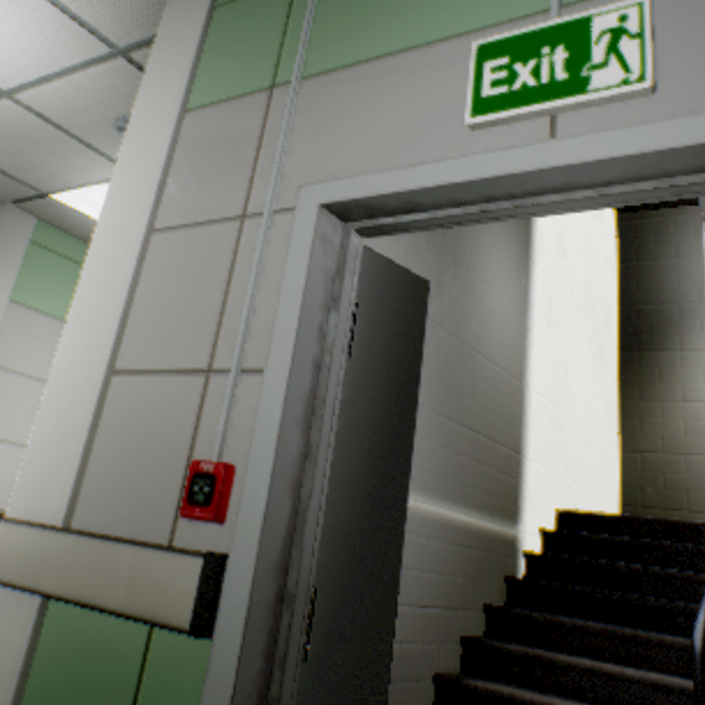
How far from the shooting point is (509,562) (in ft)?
17.2

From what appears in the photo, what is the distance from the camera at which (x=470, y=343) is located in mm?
4868

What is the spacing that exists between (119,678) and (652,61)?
202 centimetres

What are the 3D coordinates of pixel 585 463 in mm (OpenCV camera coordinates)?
(2026, 894, 6733)

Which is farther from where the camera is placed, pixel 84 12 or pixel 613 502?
pixel 613 502

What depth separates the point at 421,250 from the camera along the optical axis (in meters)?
4.35

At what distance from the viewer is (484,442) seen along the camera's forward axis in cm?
498

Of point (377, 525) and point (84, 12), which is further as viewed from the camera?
point (84, 12)

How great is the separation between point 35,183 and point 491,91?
14.1 ft

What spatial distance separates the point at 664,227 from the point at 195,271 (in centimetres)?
686

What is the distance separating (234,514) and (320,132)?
3.71 feet

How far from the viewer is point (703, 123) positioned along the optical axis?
1.55m

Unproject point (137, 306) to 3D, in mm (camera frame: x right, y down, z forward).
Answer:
(-713, -169, 2467)

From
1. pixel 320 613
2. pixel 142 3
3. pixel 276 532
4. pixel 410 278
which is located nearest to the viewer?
pixel 276 532

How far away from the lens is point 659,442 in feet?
24.4

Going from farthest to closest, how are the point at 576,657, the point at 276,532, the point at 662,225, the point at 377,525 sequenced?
the point at 662,225, the point at 576,657, the point at 377,525, the point at 276,532

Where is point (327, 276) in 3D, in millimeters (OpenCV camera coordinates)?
(-74, -234, 2144)

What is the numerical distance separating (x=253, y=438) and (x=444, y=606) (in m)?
2.81

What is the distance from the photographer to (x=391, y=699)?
396 centimetres

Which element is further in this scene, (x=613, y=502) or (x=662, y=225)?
(x=662, y=225)

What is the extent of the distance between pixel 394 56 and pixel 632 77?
2.54 feet

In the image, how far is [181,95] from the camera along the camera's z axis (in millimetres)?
2666

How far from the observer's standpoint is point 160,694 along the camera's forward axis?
6.45 feet
